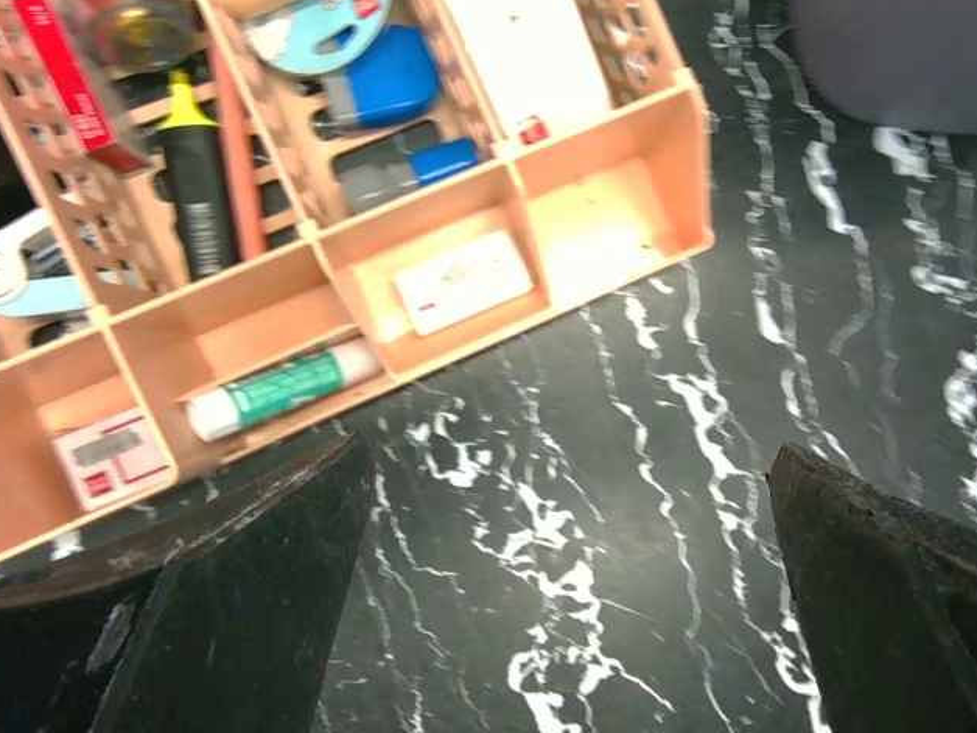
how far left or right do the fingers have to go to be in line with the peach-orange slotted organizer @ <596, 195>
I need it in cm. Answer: 1.0 right
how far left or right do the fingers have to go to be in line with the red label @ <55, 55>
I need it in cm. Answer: 21.6 left
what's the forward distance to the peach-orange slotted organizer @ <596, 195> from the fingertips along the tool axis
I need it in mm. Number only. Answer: 214
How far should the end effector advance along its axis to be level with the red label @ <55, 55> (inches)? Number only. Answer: 7.6
